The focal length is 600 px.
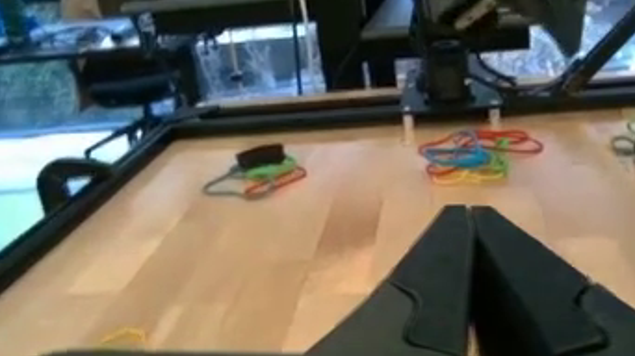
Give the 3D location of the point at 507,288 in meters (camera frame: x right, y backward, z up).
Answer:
(0.026, -0.080, -0.015)

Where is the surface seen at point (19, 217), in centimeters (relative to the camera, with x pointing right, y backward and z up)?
(-143.3, -321.4, -18.6)

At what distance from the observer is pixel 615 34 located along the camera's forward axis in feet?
2.176

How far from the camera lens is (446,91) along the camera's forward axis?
0.729 m

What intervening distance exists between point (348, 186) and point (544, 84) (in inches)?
12.49

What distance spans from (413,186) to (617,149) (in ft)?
0.728

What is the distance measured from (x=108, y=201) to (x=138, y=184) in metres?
0.039

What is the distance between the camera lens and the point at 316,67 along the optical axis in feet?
3.321

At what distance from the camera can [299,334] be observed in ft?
1.324

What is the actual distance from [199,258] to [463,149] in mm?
295

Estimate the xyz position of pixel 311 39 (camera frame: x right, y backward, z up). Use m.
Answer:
(-0.009, -1.000, 0.230)

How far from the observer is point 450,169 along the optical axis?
0.597 m

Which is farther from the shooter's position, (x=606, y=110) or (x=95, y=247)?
(x=606, y=110)

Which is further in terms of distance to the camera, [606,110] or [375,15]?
[375,15]

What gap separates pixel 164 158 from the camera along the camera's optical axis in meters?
0.765

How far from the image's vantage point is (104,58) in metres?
1.804

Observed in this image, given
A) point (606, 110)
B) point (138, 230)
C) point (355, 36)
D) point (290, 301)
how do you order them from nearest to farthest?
1. point (290, 301)
2. point (138, 230)
3. point (606, 110)
4. point (355, 36)

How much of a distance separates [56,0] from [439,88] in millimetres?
2186

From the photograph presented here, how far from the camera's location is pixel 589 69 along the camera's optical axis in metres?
0.702

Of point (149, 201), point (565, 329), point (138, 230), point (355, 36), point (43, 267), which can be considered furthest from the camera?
point (355, 36)

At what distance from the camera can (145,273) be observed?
511mm

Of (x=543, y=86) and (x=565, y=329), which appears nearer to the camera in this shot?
(x=565, y=329)

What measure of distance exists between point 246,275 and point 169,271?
67mm
